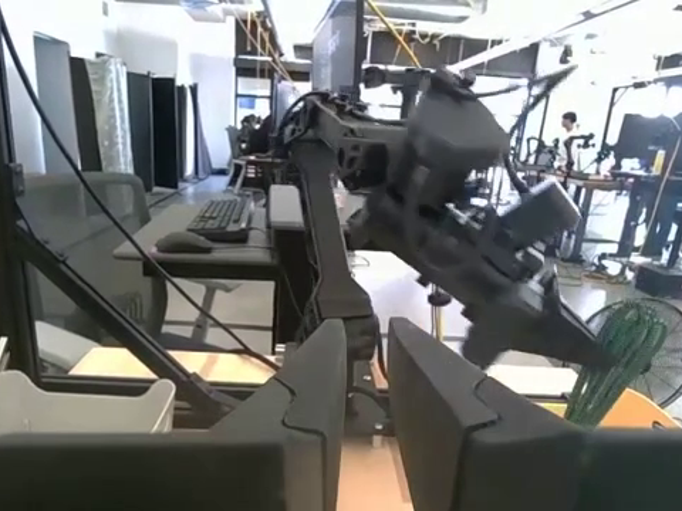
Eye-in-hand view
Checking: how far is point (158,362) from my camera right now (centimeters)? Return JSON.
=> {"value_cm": 50.3}
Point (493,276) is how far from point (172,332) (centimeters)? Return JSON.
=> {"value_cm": 153.0}
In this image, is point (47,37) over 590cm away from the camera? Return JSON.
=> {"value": false}
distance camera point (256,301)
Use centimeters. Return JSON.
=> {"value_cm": 296.3}
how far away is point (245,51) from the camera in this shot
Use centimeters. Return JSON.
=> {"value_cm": 486.9}
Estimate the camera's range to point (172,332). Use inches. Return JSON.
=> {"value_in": 64.9}
